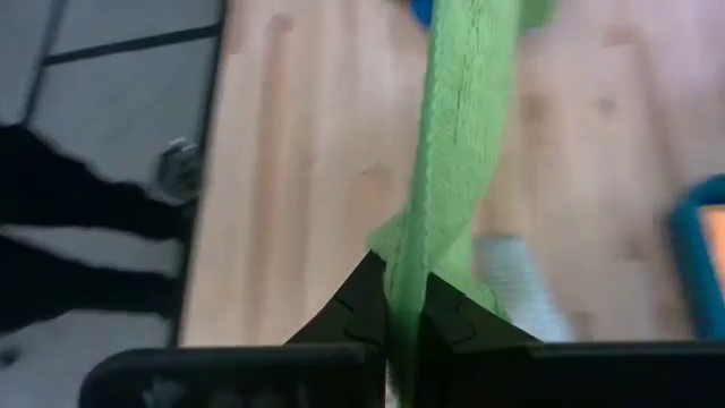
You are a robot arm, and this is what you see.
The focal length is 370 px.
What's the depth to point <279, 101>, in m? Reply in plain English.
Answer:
From where the picture was taken, point <279, 101> is about 0.454 m away.
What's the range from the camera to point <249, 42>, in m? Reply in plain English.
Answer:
The z-distance from the camera to point <249, 42> is 0.492 m.
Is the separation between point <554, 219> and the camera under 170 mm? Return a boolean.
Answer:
False
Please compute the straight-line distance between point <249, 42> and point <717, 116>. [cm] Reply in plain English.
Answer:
The 3D distance between point <249, 42> and point <717, 116> comes to 52.0 cm.
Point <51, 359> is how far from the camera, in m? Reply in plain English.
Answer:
The distance from the camera to point <51, 359> is 1.297 m.
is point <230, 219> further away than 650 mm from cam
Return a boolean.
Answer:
False
